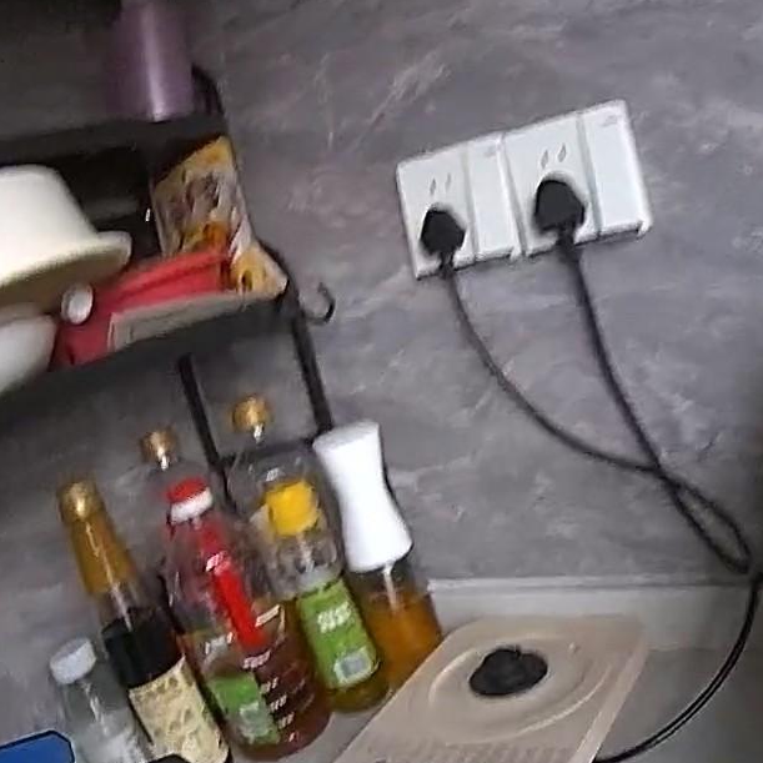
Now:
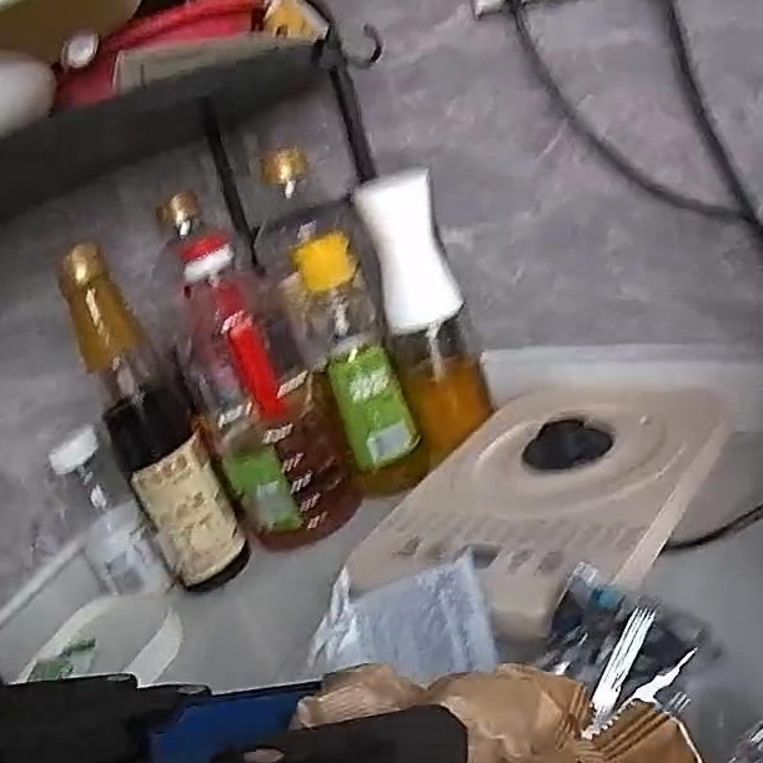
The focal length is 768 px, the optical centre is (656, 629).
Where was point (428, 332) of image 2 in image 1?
[383, 570]
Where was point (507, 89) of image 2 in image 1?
[444, 347]
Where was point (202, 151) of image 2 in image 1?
[177, 386]
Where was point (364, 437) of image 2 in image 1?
[331, 662]
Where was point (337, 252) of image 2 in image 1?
[303, 500]
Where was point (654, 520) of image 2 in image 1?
[583, 739]
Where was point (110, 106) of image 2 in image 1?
[103, 360]
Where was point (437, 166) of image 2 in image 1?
[386, 417]
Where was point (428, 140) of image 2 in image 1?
[377, 390]
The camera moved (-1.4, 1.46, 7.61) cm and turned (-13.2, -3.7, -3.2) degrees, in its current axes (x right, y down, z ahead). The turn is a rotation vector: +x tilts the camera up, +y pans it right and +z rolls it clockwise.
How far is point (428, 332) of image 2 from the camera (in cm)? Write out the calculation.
In image 1: (383, 570)
Lens distortion: too large to triangulate
Estimated depth: about 46.5 cm
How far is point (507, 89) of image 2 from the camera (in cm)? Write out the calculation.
In image 1: (444, 347)
Lens distortion: too large to triangulate
Estimated depth: about 39.3 cm
